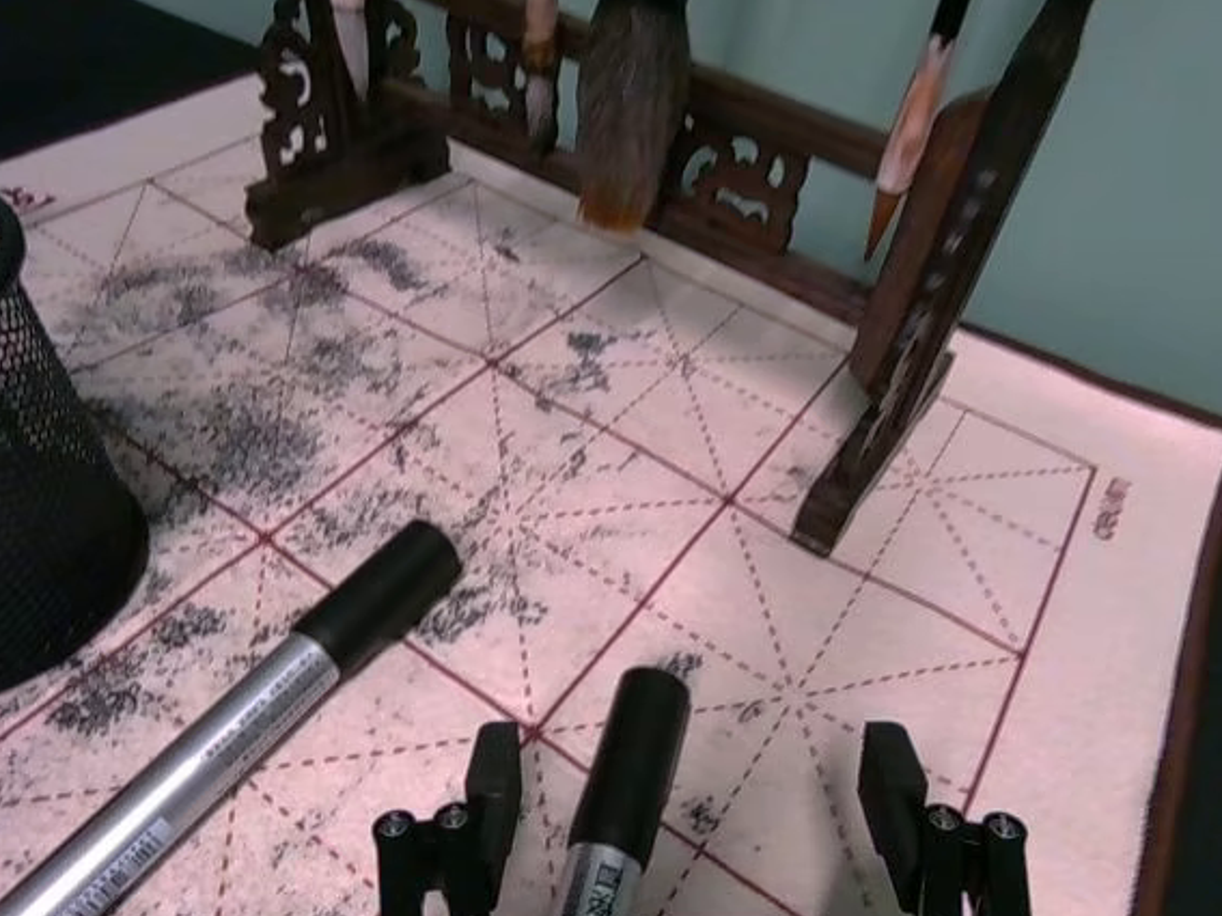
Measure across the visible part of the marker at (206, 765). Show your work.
Actual span ≈ 1.6 cm
Edges: (179, 736), (229, 790)
Apparent span = √((229 − 179)² + (790 − 736)²) = 74 px
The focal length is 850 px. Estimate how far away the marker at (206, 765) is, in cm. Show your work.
Distance from the camera = focal length × actual span / apparent span = 850 × 1.6 / 74 = 18.4 cm
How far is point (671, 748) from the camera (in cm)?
20.0
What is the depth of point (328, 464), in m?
0.265
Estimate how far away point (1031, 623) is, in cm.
25.1
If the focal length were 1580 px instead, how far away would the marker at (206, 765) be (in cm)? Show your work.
Distance from the camera = focal length × actual span / apparent span = 1580 × 1.6 / 74 = 34.2 cm
